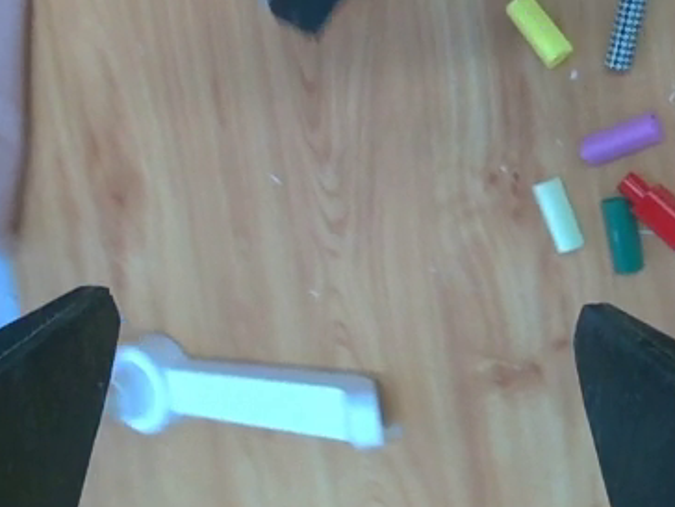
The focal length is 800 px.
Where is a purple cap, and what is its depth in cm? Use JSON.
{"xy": [635, 134], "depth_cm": 30.6}
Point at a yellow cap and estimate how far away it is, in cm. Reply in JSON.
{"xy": [536, 28], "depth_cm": 32.1}
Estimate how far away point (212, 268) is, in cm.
48.1
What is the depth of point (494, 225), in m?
0.36
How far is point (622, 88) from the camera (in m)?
0.32
